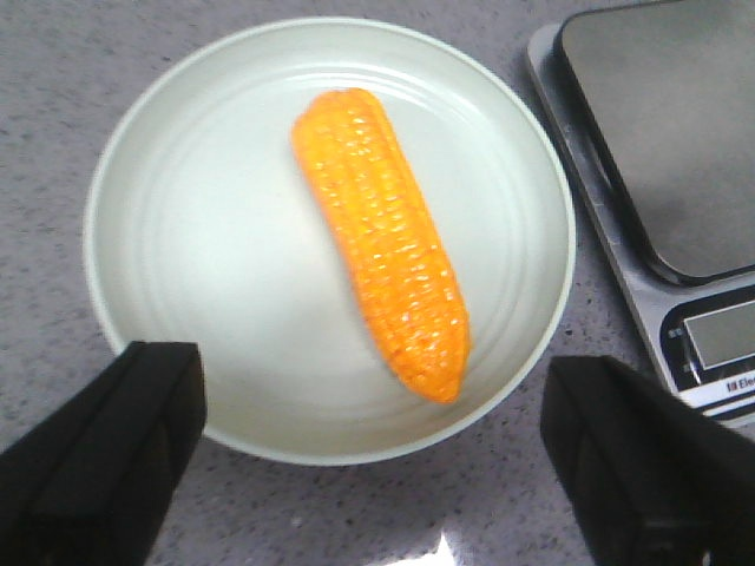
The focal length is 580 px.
[request] Say someone nudges the plate located at column 177, row 237 straight toward the middle of the picture. Would it slide left or right?
[reply] Right.
[request] If x were measured leftward from the right edge, which of the plate located at column 177, row 237 and the image centre would have the higher x, the object or the centre?
[reply] The object.
